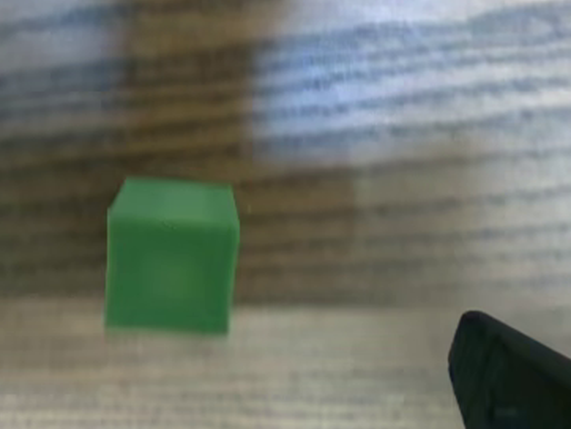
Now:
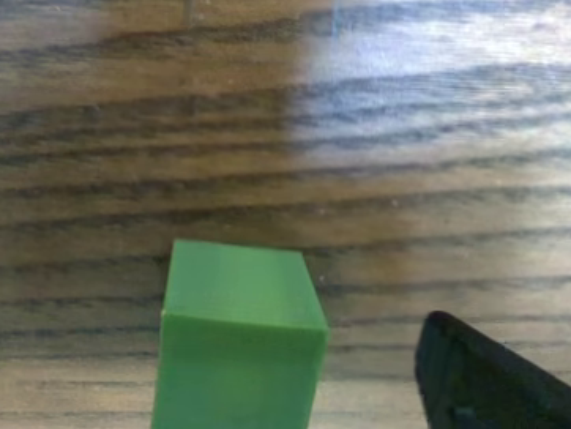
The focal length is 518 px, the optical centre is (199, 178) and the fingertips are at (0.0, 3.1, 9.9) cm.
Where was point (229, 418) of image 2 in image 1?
[166, 303]
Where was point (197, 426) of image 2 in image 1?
[142, 311]
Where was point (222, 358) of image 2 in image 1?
[158, 252]
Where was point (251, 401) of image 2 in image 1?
[182, 288]
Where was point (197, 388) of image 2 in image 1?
[140, 278]
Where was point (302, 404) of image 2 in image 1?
[222, 290]
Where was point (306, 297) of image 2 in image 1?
[227, 210]
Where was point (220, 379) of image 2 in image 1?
[157, 269]
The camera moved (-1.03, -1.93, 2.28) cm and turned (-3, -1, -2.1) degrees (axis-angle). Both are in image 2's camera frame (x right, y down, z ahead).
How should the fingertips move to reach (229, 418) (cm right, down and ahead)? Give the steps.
Match in image 1: (166, 303)
Lens distortion: small
Corrected for the turn = (166, 303) rotated by (3, 1, 2.1) degrees = (171, 273)
Disparity in y = 273 - 418 = -145 px
Pixels from centre = 273 - 178 = 95 px
Depth = (focal length * move down - pixels from centre * move ahead) / disparity = (518 * (-1.93) - 95 * 2.28) / (-145) = (-999.74 - 216.6) / (-145) = -1216.34 / (-145) = 8.4 cm
Right of the camera = (x - centre x) * depth / focal length = (229 - 199) * 8.4 / 518 = 0.5 cm
Down from the camera = (y - centre y) * depth / focal length = (418 - 178) * 8.4 / 518 = 3.9 cm
Offset = (right, down, depth) - fingertips = (0.5, 3.9, 8.4) - (0.0, 3.1, 9.9) = (0.5, 0.8, -1.5) cm
Between the fingers? yes
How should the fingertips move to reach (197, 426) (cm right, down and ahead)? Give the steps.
Match in image 1: (142, 311)
Lens distortion: small
Corrected for the turn = (142, 311) rotated by (3, 1, 2.1) degrees = (147, 280)
Disparity in y = 280 - 426 = -146 px
Pixels from centre = 280 - 178 = 102 px
Depth = (focal length * move down - pixels from centre * move ahead) / disparity = (518 * (-1.93) - 102 * 2.28) / (-146) = (-999.74 - 232.56) / (-146) = -1232.3 / (-146) = 8.4 cm
Right of the camera = (x - centre x) * depth / focal length = (197 - 199) * 8.4 / 518 = 0.0 cm
Down from the camera = (y - centre y) * depth / focal length = (426 - 178) * 8.4 / 518 = 4.0 cm
Offset = (right, down, depth) - fingertips = (0.0, 4.0, 8.4) - (0.0, 3.1, 9.9) = (0.0, 0.9, -1.5) cm
Between the fingers? yes
